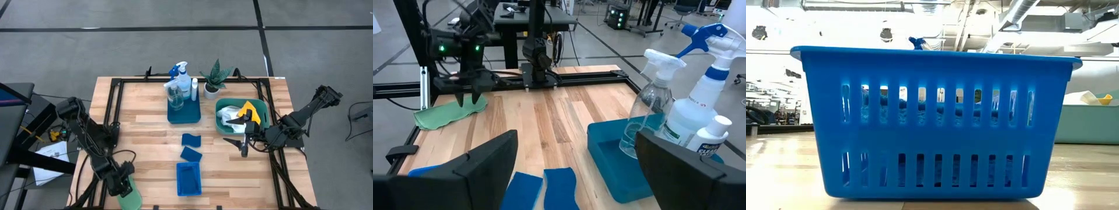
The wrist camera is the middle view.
Q: how far to strafe and how far to raise or lower to aim at the white bottle at [710, 143]
[A] left: 0.264 meters, up: 0.129 meters
[B] right: 0.264 meters, down: 0.129 meters
[C] right: 0.264 meters, up: 0.129 meters
[D] left: 0.264 meters, down: 0.129 meters
A: [B]
Q: How much lateral travel brings the tool tip in line with the blue-trigger spray bottle at [707, 87]?
[A] left: 0.268 meters
[B] right: 0.268 meters
A: [B]
